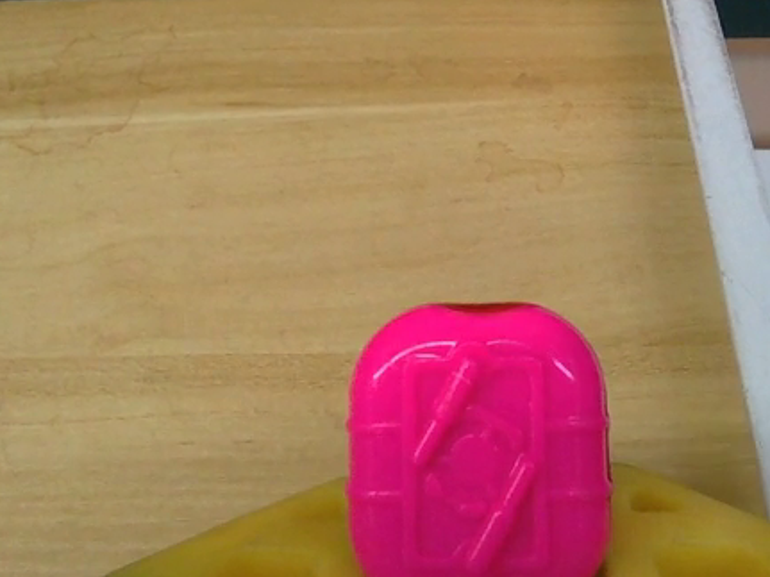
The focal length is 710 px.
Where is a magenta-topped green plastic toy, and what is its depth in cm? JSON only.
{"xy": [474, 483], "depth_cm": 6.4}
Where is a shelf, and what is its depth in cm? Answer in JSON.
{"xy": [167, 206], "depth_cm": 17.4}
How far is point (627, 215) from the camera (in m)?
0.165
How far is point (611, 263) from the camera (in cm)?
15.9
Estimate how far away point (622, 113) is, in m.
0.182
